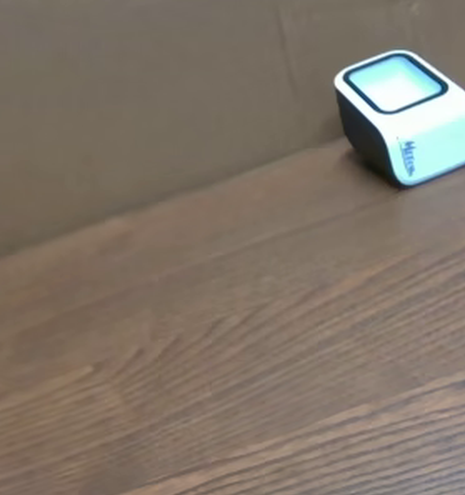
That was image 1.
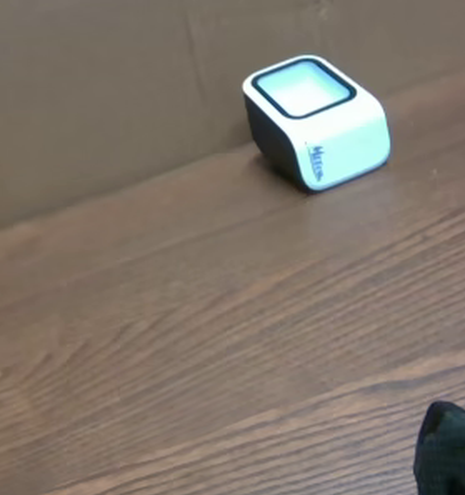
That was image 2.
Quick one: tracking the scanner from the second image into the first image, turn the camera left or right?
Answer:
Right.
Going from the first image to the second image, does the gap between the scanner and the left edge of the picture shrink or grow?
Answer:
Shrink.
